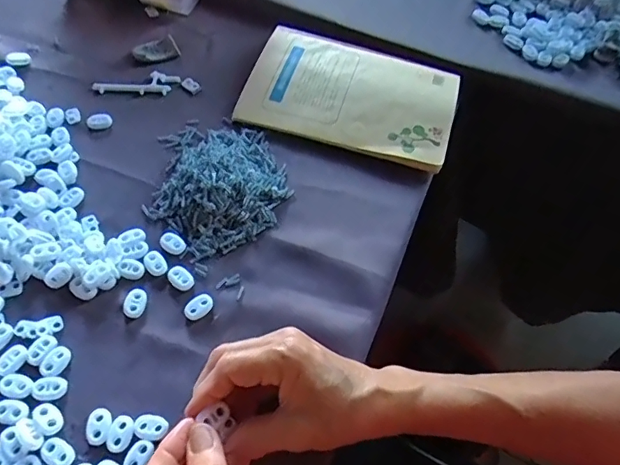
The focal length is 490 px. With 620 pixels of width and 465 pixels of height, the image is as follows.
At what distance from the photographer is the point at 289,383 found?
289 millimetres

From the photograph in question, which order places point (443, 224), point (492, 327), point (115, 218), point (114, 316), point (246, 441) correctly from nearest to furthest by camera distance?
point (246, 441)
point (114, 316)
point (115, 218)
point (443, 224)
point (492, 327)

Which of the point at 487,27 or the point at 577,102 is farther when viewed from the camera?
the point at 487,27

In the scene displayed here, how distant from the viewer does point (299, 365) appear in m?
0.28

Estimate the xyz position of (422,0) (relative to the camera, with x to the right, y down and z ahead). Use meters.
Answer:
(0.136, -0.281, 0.598)

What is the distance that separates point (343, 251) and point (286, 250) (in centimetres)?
4.9

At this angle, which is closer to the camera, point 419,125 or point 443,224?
point 419,125

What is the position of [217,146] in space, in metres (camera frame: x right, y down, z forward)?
(-0.084, -0.079, 0.450)

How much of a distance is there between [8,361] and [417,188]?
1.174 ft

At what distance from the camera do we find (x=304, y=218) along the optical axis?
17.25 inches

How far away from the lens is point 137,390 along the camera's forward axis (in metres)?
0.34

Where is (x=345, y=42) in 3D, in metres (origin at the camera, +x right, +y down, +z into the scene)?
(0.040, -0.213, 0.554)

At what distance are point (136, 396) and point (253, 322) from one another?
96 millimetres

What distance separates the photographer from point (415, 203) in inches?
17.73

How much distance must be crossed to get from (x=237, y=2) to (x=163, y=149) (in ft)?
0.77

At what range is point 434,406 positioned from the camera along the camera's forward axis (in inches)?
11.99

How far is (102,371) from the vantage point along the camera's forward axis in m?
0.35

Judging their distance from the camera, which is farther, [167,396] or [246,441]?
[167,396]

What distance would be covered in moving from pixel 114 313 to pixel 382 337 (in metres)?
0.62

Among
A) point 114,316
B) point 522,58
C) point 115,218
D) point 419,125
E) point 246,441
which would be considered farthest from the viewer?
point 522,58

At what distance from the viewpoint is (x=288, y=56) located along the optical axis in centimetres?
52.5

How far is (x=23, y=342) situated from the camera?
35.7 centimetres

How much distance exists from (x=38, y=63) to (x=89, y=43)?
0.06 meters
